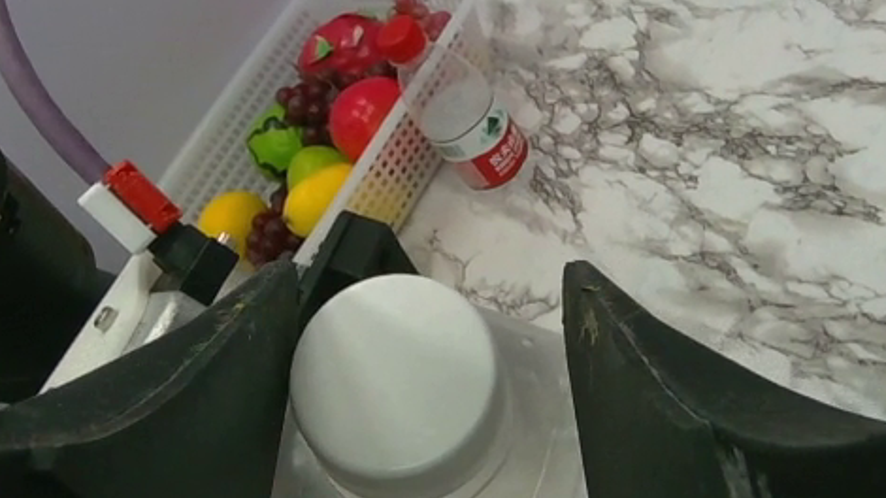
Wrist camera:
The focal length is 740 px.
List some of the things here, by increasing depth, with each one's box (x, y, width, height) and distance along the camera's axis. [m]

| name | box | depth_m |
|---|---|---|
| yellow lemon | [283, 164, 70, 74] | 0.585 |
| red apple | [328, 77, 72, 83] | 0.611 |
| green lime | [287, 145, 62, 44] | 0.654 |
| red grape bunch | [275, 77, 61, 68] | 0.688 |
| green round object | [247, 104, 57, 77] | 0.702 |
| red dragon fruit | [296, 11, 89, 70] | 0.703 |

